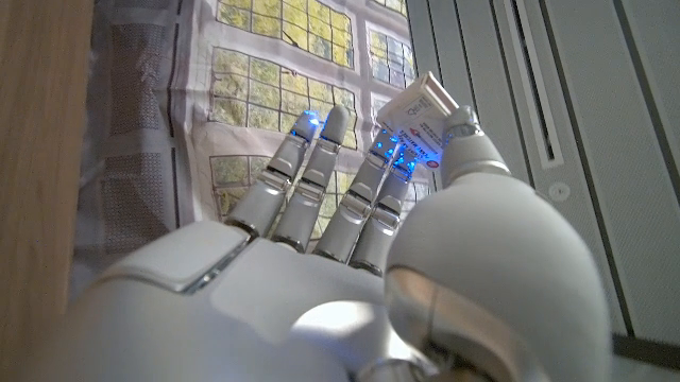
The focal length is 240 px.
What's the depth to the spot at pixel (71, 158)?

16 in

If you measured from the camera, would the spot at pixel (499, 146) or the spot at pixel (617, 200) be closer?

the spot at pixel (617, 200)

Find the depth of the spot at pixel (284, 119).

21 in

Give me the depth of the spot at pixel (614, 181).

35 in

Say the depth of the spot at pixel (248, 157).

18 in

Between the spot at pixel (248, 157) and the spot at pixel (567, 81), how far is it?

51 in

